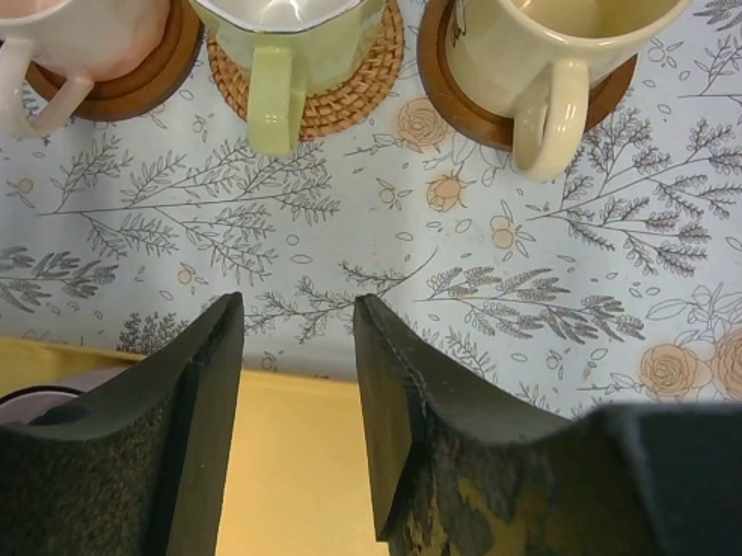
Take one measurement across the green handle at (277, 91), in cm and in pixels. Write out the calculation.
Real span ≈ 3.8 cm
Endpoints: (269, 153), (283, 49)
Span in pixels = √((283 − 269)² + (153 − 49)²) = 105 px
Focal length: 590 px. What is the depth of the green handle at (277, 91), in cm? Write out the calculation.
Depth = focal length × real span ÷ span in pixels = 590 × 3.8 ÷ 105 = 21.4 cm
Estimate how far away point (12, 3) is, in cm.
30.1
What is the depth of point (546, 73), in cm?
22.7
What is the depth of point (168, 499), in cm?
7.0
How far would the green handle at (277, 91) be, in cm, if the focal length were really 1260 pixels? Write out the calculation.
Depth = focal length × real span ÷ span in pixels = 1260 × 3.8 ÷ 105 = 45.6 cm
